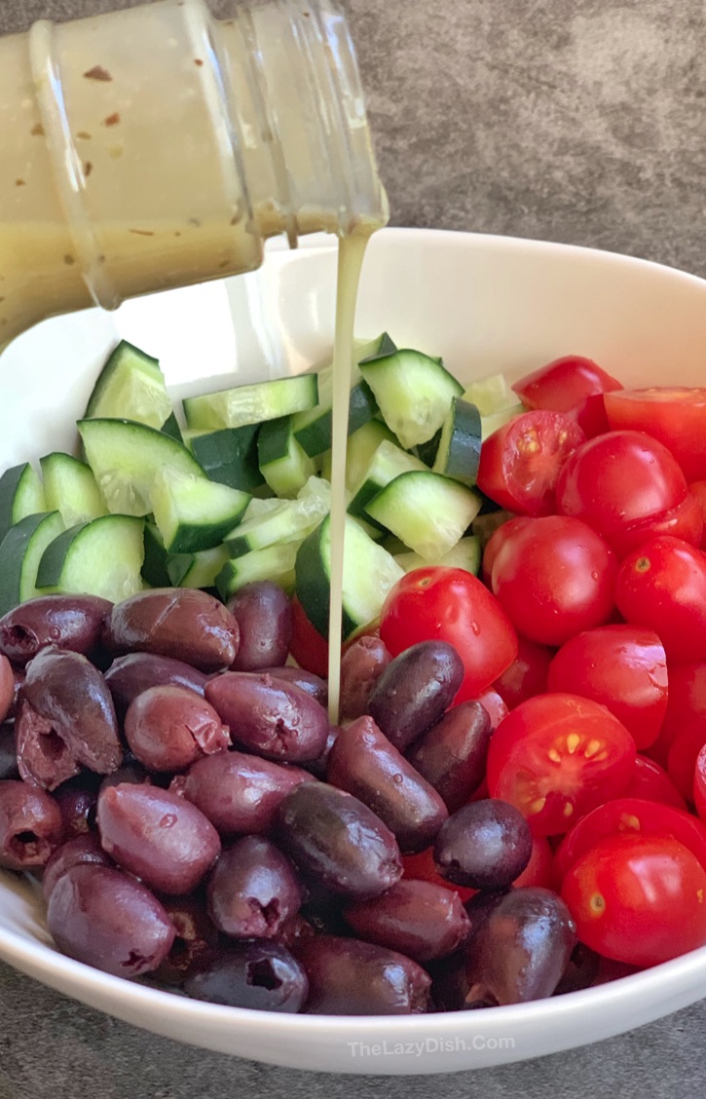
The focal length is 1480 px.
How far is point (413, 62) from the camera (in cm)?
34.0
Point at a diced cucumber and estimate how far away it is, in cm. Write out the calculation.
Position in the image: (251, 402)
Endpoints: (186, 417), (317, 389)
Size in pixels = sqrt((317 - 186)^2 + (417 - 389)^2) = 134 px
Real size: about 2.9 cm
Depth = focal length * real size / size in pixels = 1480 * 2.9 / 134 = 32.0 cm
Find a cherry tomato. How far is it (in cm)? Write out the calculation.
Position in the image: (559, 760)
Endpoints: (488, 783), (630, 737)
Size in pixels = sqrt((630 - 488)^2 + (783 - 737)^2) = 149 px
Real size: about 2.6 cm
Depth = focal length * real size / size in pixels = 1480 * 2.6 / 149 = 25.8 cm
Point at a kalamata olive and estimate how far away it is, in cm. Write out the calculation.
Position in the image: (66, 720)
Endpoints: (62, 650), (68, 777)
Size in pixels = sqrt((68 - 62)^2 + (777 - 650)^2) = 127 px
Real size: about 2.1 cm
Depth = focal length * real size / size in pixels = 1480 * 2.1 / 127 = 24.5 cm
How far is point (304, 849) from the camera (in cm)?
23.1
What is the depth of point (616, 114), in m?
0.344
